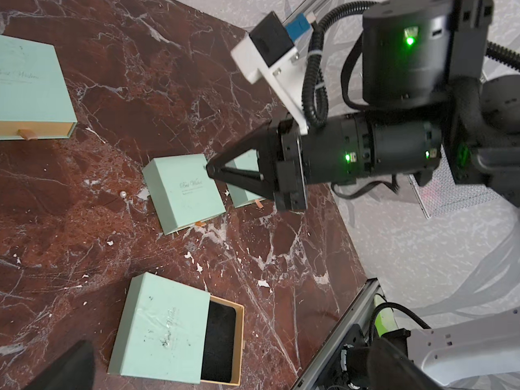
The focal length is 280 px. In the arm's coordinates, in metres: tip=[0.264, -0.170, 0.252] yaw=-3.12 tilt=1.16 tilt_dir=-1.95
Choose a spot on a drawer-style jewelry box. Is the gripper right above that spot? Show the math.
Drawer-style jewelry box: at (159, 328)
Going straight down, the gripper lands at: (56, 365)
Error right in the picture ≈ 0.080 m
Error up in the picture ≈ 0.031 m
Picture right, in the arm's axes = (cos(yaw), sin(yaw)) = (cos(-3.12), sin(-3.12)) = (-1.000, -0.022)
Picture up, in the arm's axes = (-sin(yaw), cos(yaw)) = (0.022, -1.000)
Move = error right × picture right + error up × picture up = 0.080 × (-1.000, -0.022) + 0.031 × (0.022, -1.000) = (-0.079, -0.033) m
Target = tip + move = (0.264, -0.170) + (-0.079, -0.033) = (0.185, -0.203) m
Length of the move = √((-0.079)² + (-0.033)²) = 0.086 m
Lined up (within 0.02 m)? 0.086 ≥ 0.02, so no
